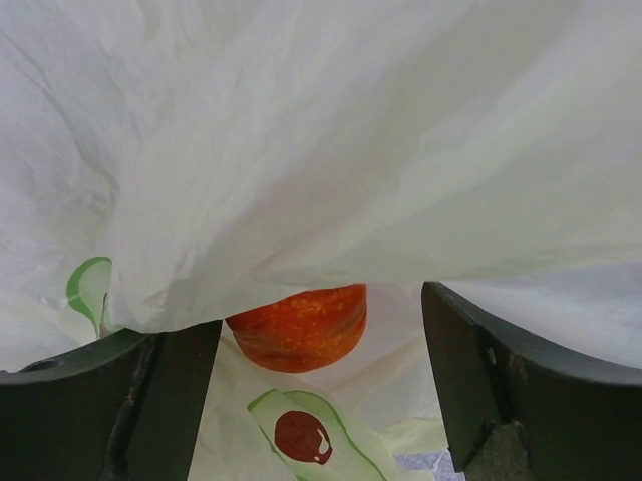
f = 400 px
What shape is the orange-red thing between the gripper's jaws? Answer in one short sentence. The part that shows is rounded.
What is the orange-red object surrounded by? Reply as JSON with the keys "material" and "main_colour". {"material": "thin, crinkled plastic-like sheet", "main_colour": "white"}
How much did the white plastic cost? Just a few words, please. Can't tell from the photo.
